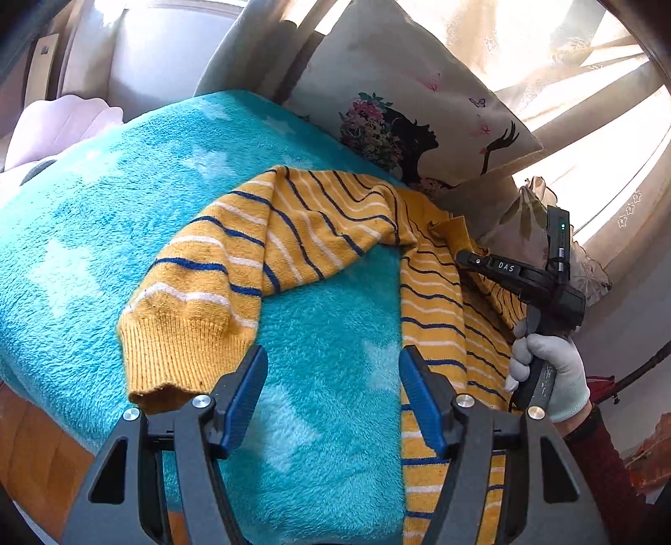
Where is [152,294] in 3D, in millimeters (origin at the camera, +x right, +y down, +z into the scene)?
(-87, 6, 101)

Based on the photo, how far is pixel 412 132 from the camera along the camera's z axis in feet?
1.08

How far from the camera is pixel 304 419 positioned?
0.440 ft

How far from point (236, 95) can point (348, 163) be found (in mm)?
224

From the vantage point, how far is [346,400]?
15.6 centimetres

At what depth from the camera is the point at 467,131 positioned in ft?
0.98

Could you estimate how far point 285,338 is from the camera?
15.9cm

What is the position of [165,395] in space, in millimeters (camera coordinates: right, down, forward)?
(-65, 44, 77)

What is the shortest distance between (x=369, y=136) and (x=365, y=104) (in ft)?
0.19

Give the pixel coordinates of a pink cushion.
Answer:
(55, 126)

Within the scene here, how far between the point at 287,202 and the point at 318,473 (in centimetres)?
21.9

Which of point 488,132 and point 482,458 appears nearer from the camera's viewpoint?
point 482,458

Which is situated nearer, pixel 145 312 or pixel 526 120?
pixel 145 312

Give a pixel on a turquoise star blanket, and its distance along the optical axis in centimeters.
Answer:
(327,319), 18.5 centimeters

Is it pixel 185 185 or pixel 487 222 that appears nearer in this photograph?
pixel 185 185

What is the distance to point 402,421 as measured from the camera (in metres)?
0.16

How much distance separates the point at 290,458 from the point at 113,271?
14.9cm

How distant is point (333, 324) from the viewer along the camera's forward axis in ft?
0.61

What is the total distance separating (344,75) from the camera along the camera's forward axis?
289mm
